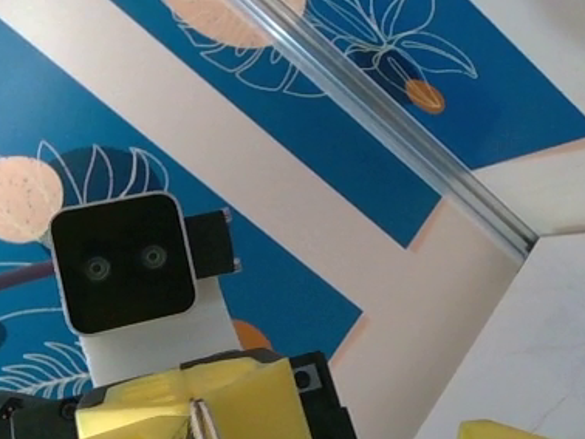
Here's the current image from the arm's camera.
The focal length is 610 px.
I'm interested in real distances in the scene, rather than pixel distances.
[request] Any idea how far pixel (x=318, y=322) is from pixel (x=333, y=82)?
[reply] My estimate is 32.6 centimeters.
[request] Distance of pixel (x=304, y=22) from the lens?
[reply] Estimated at 81.3 centimeters.
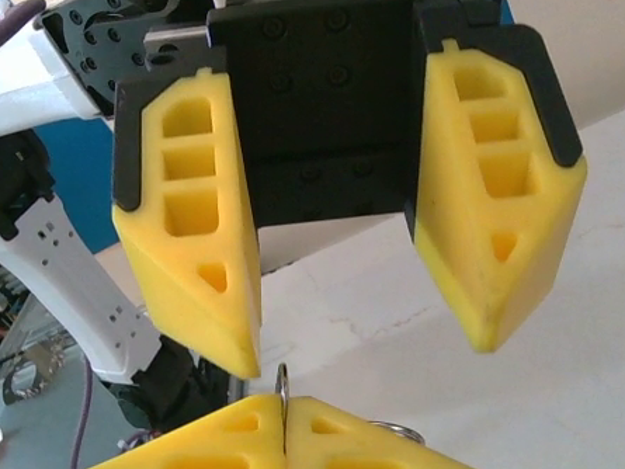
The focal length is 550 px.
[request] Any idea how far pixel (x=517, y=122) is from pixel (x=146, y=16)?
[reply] My estimate is 16.7 centimeters.
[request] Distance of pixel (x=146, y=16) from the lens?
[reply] Estimated at 22.2 centimeters.
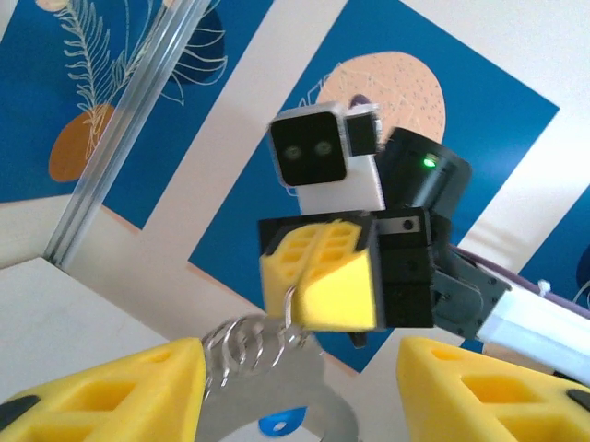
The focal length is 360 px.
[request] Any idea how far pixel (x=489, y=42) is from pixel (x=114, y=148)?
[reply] My estimate is 70.2 centimeters.
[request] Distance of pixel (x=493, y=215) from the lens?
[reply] Estimated at 66.2 centimeters.
